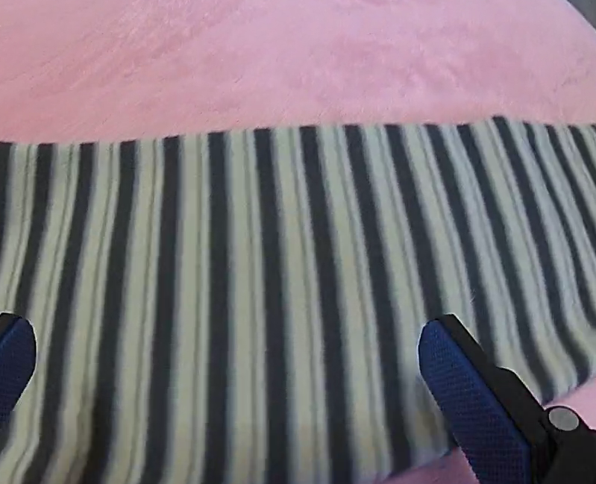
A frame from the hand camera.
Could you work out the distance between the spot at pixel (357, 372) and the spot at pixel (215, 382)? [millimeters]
44 millimeters

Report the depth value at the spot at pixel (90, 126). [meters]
0.183 meters

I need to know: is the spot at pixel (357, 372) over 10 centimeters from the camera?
yep

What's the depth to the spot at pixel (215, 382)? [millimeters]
136 millimeters

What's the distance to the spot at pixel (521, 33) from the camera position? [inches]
9.1 inches

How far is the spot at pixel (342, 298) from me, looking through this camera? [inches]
5.9 inches

